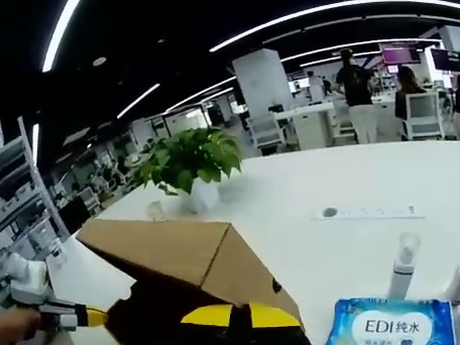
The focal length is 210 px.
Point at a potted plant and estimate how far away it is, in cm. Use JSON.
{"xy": [186, 164], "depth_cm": 65.8}
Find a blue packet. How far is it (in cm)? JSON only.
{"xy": [394, 341], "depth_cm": 15.8}
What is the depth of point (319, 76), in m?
5.169
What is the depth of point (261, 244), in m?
0.487
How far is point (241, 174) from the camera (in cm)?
103.0
